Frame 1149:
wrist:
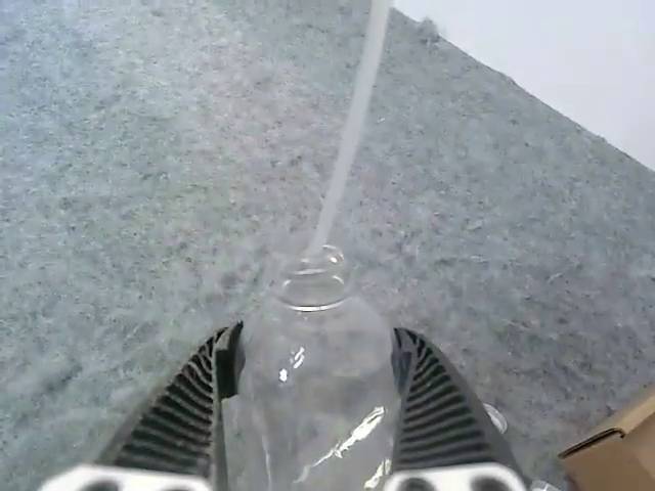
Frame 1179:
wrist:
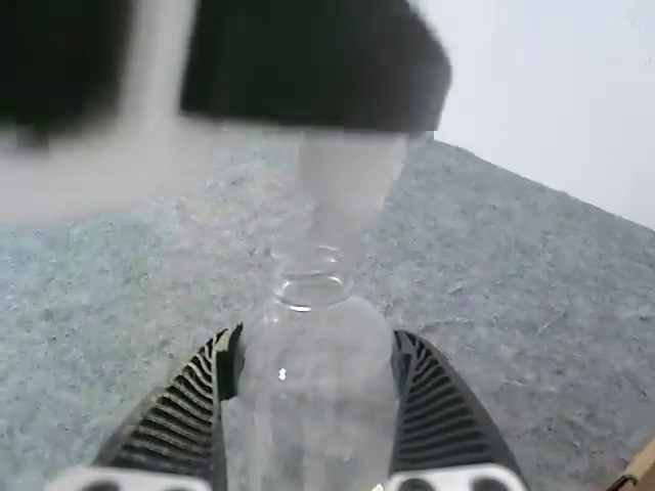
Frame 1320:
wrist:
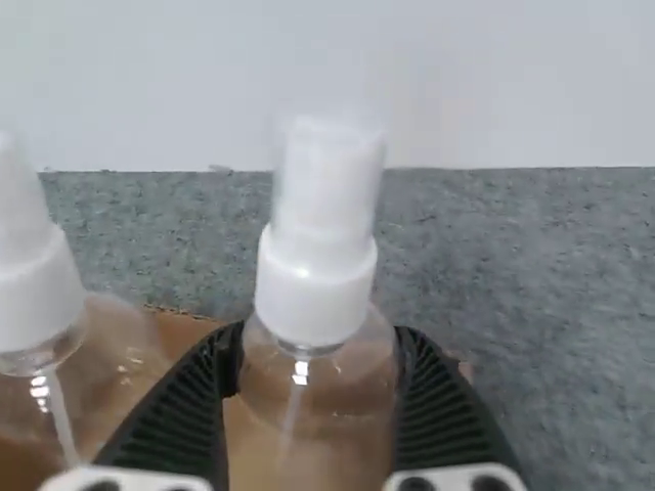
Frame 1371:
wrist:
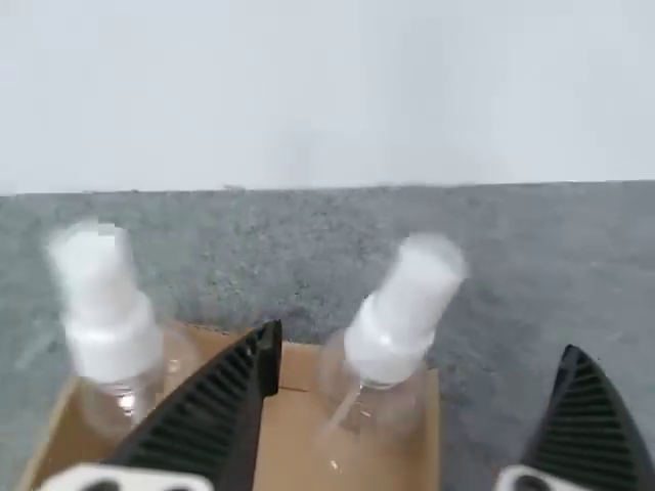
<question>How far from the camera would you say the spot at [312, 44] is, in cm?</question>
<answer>32.7 centimetres</answer>
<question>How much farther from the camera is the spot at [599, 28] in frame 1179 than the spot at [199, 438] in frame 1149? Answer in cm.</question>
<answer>31.7 centimetres</answer>
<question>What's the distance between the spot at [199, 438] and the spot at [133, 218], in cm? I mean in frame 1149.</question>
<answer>22.7 centimetres</answer>
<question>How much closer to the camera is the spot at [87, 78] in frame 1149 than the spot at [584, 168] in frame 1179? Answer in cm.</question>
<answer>10.8 centimetres</answer>
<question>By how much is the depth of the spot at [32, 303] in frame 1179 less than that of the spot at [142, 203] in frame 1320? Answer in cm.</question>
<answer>5.9 centimetres</answer>
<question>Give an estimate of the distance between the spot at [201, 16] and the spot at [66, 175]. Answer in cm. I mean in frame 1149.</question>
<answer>21.1 centimetres</answer>
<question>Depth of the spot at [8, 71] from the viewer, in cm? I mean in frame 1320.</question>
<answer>29.3 centimetres</answer>
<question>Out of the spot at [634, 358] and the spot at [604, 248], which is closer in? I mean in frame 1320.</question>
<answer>the spot at [634, 358]</answer>
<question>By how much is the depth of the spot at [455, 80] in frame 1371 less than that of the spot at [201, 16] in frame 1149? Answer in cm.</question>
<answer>6.3 centimetres</answer>
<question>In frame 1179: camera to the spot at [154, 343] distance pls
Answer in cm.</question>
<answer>28.0 centimetres</answer>
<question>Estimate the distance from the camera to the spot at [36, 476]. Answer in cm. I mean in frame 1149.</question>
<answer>20.5 centimetres</answer>
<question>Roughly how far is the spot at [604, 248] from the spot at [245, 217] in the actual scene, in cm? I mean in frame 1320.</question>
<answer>27.3 centimetres</answer>
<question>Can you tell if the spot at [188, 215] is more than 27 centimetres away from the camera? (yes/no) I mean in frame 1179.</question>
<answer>yes</answer>
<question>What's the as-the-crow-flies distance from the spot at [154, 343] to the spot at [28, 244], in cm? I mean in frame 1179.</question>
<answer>14.5 centimetres</answer>
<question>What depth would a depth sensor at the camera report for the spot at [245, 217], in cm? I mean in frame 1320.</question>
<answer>36.0 centimetres</answer>
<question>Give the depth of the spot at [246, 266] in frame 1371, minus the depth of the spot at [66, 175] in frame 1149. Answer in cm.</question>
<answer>8.2 centimetres</answer>
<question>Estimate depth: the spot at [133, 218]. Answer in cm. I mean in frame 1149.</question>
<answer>28.4 centimetres</answer>
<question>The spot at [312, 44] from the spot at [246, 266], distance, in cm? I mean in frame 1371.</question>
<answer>17.7 centimetres</answer>
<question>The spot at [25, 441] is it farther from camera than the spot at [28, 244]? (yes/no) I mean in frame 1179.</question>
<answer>no</answer>
